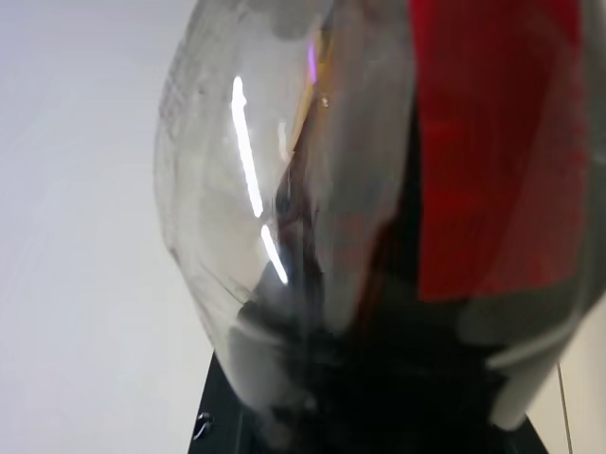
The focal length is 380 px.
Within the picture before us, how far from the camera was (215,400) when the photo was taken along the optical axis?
0.08 meters
